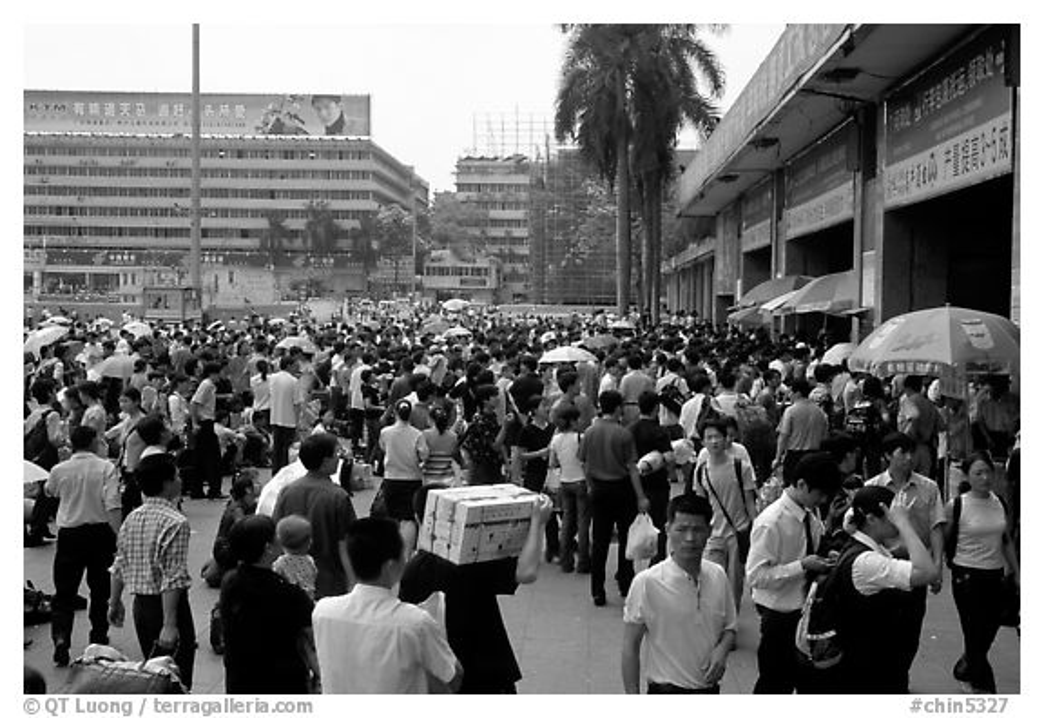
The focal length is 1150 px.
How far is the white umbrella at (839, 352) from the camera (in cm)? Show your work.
Opposite edges: (820, 363), (854, 346)
Actual size ≈ 42.0 cm
Size in pixels = √((854 − 820)² + (363 − 346)²) = 38 px
Depth = focal length × actual size / size in pixels = 1150 × 42.0 / 38 = 1271.1 cm
